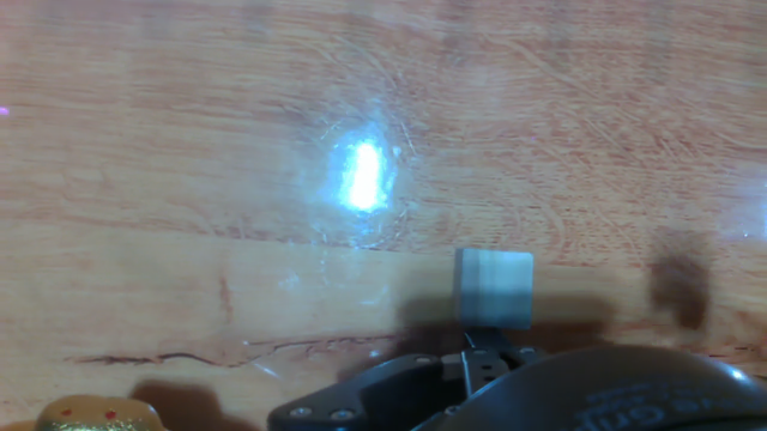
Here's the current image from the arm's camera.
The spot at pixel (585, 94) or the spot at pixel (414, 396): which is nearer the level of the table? the spot at pixel (585, 94)
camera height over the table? 24.1 centimetres
